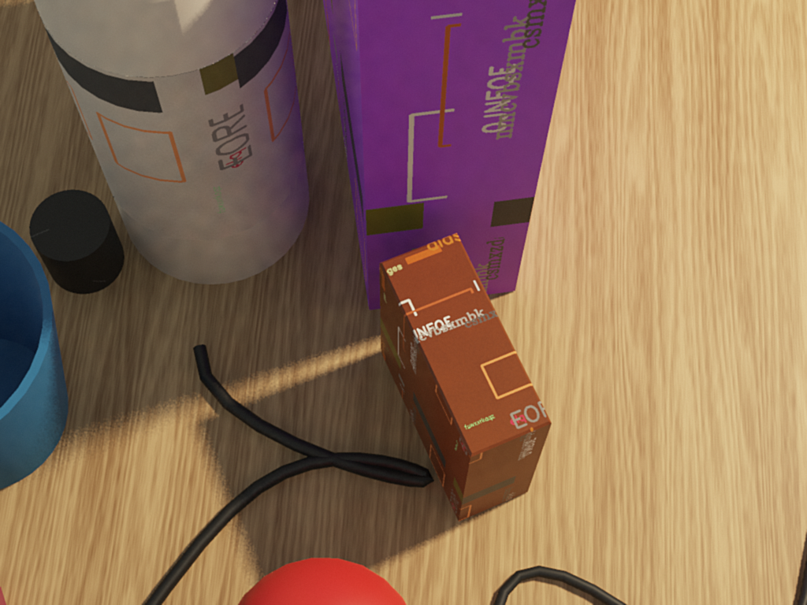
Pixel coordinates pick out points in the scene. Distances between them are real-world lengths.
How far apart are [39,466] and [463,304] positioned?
7.03 inches

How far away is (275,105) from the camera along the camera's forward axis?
449 millimetres

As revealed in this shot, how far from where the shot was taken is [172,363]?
1.718 feet

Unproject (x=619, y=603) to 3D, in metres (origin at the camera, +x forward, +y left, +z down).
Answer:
(0.485, -0.077, 0.108)

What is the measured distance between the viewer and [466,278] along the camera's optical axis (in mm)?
448

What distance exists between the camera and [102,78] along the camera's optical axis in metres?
0.405

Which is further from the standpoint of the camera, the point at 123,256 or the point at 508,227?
the point at 123,256

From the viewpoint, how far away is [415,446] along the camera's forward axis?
511 mm

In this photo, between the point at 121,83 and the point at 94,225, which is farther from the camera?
the point at 94,225

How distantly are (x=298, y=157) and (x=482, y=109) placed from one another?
0.116m

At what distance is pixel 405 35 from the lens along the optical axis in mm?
363

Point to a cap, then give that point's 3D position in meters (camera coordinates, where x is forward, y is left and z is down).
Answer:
[77,241], at (0.509, 0.123, -0.023)

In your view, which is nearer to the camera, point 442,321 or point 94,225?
point 442,321

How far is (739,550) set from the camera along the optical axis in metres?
0.497

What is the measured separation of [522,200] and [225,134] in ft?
0.339

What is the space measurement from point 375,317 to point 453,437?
103 mm

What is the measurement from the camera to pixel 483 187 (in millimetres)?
451

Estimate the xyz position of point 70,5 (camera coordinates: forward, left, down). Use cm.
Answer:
(37.4, 9.2, -8.2)
